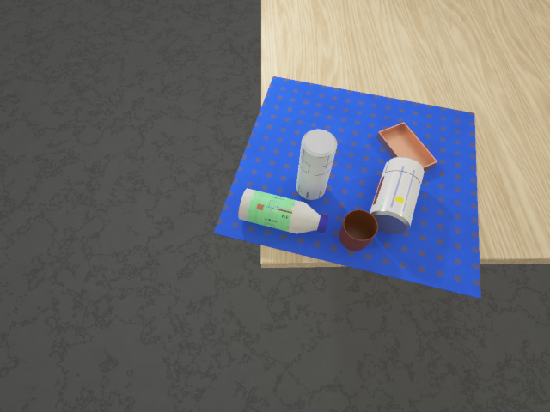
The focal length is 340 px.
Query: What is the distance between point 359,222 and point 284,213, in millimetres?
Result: 137
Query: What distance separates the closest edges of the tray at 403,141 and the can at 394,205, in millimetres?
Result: 6
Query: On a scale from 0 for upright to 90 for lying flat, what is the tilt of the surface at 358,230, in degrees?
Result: 90
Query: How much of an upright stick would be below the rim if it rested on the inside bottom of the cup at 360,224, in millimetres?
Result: 40
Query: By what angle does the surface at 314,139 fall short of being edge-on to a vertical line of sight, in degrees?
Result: 90
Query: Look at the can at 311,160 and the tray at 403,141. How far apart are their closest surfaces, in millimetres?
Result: 148
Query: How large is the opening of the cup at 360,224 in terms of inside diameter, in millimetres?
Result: 52
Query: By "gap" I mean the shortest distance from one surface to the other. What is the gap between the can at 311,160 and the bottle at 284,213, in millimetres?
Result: 24
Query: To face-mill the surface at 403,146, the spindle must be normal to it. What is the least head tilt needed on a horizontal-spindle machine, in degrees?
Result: 90
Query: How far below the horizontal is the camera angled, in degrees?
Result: 61
